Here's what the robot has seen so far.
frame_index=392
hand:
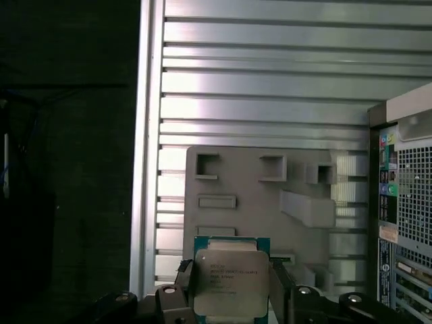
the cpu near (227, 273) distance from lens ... 0.153 m
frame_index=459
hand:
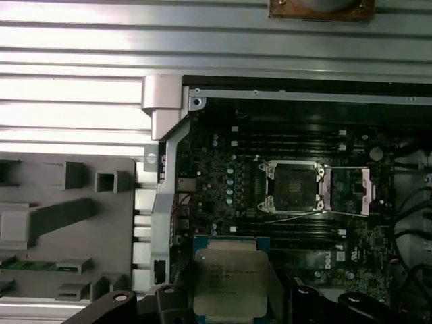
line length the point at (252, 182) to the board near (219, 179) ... 0.047 m
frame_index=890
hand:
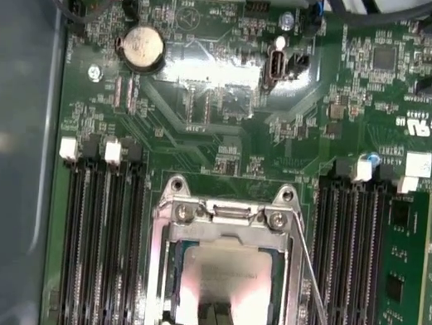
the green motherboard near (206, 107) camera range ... 0.170 m
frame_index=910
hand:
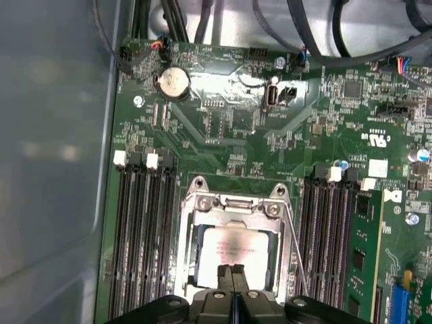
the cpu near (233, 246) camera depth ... 0.176 m
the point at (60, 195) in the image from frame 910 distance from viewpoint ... 0.135 m
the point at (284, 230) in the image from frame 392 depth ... 0.397 m
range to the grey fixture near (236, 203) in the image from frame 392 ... 0.397 m
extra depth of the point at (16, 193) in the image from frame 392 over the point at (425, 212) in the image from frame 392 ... 0.907 m
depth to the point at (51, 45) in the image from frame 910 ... 0.117 m
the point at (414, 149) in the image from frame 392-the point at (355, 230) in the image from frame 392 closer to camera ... the point at (414, 149) in the image from frame 392
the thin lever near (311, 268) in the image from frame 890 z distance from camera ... 0.166 m
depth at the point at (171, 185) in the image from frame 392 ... 0.406 m
